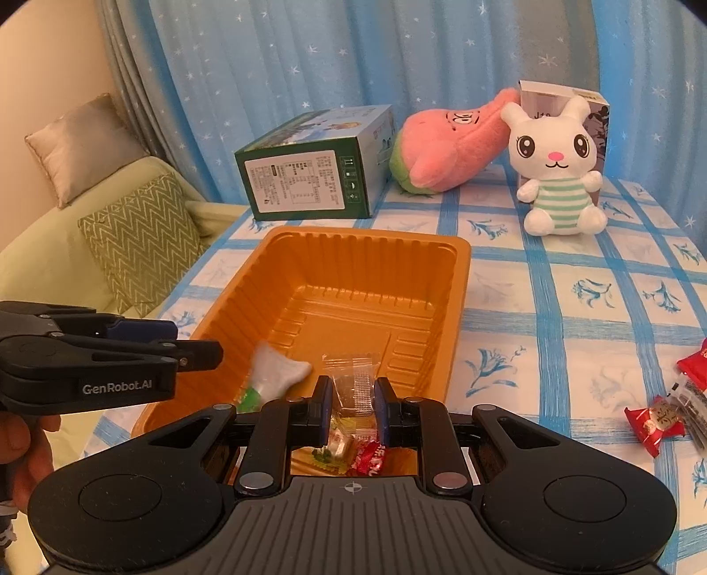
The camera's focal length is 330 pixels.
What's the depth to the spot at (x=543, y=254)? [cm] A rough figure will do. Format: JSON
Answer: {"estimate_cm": 36}
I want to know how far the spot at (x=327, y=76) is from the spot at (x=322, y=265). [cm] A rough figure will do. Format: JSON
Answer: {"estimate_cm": 60}
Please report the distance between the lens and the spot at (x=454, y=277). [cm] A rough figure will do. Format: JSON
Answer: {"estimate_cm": 26}
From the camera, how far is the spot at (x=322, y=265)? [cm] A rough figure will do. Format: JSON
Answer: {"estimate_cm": 36}
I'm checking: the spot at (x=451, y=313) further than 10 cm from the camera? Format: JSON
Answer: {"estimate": true}
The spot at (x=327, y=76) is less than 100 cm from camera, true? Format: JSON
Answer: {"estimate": true}
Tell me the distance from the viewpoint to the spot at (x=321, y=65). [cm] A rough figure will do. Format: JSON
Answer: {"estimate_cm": 65}
